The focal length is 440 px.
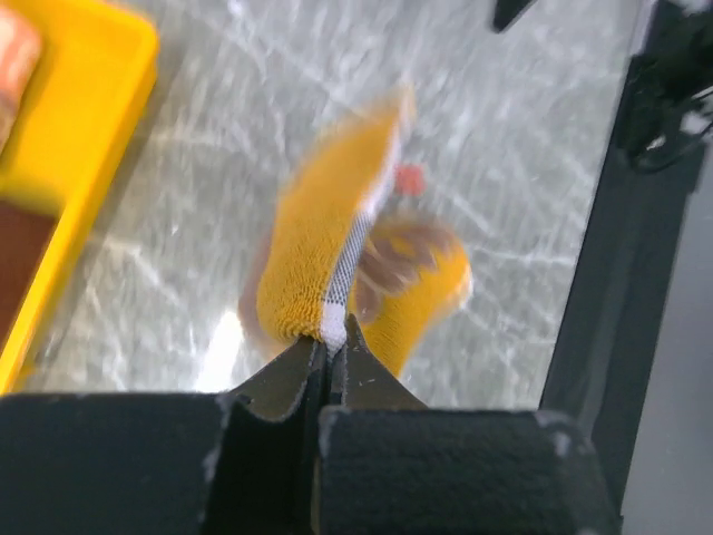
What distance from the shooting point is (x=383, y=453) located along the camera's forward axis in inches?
1.24

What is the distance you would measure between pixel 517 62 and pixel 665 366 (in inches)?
14.94

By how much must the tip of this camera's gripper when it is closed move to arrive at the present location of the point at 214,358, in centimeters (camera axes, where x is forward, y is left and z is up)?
(26.3, 12.7, -6.6)

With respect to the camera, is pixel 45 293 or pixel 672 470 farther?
pixel 672 470

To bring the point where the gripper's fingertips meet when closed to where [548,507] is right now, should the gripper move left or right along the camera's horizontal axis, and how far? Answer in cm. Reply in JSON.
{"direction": "right", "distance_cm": 1.9}

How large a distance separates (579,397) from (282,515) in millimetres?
489

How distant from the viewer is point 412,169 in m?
0.456

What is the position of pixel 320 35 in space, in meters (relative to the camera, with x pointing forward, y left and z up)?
(0.449, 0.036, 0.244)

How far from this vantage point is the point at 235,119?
43.0cm

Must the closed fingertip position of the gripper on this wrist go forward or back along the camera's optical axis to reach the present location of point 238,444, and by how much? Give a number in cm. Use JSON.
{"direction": "back", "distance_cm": 10.9}

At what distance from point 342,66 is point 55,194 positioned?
0.303 meters

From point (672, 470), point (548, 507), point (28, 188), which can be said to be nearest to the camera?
point (548, 507)

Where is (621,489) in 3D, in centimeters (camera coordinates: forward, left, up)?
(46.8, -28.9, -23.8)

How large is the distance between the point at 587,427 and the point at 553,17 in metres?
0.462

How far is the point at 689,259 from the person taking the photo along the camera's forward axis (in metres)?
0.501

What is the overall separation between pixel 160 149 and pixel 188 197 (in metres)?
0.053

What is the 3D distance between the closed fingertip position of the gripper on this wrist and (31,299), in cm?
30.8

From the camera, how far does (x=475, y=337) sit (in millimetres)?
456

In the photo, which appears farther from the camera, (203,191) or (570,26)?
(570,26)

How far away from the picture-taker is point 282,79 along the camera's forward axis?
17.32 inches

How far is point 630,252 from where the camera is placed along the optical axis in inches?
19.24

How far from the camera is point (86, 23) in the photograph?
14.79 inches

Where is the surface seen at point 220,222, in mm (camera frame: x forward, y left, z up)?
(421, 130, 46)

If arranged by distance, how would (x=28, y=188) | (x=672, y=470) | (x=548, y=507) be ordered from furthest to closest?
(x=672, y=470), (x=28, y=188), (x=548, y=507)

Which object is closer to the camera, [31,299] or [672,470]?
[31,299]

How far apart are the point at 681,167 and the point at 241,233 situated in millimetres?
509

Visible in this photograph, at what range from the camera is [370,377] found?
9.0 centimetres
